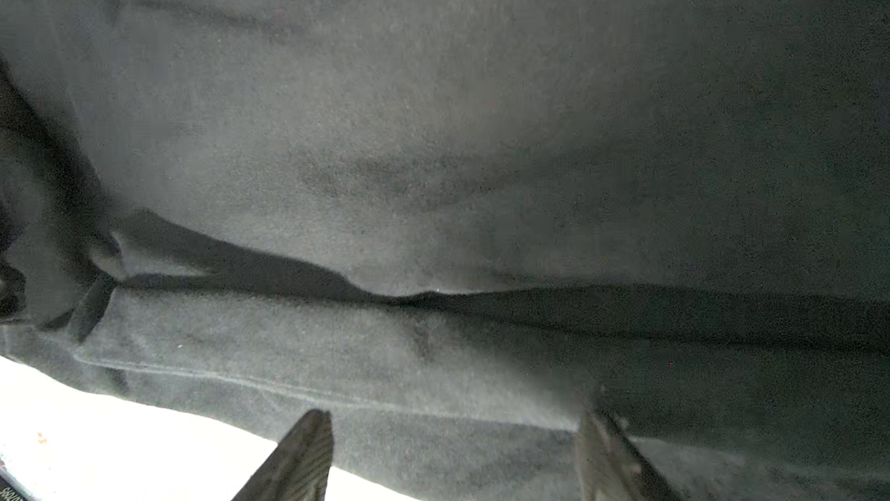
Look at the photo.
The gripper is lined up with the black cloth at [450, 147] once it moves zero inches to the left and two inches up.
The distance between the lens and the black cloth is five inches.
